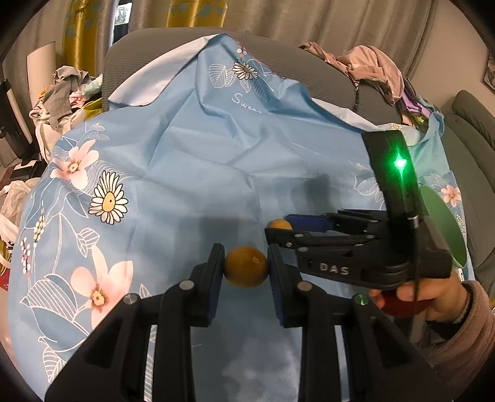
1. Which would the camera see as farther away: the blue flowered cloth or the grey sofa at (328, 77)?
That would be the grey sofa.
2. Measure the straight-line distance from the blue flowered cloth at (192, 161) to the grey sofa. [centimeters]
I'd say 50.1 centimeters.
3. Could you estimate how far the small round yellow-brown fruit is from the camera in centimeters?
10.1 centimeters from the camera.
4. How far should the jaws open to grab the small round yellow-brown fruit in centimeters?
Somewhere near 2.5 centimeters.
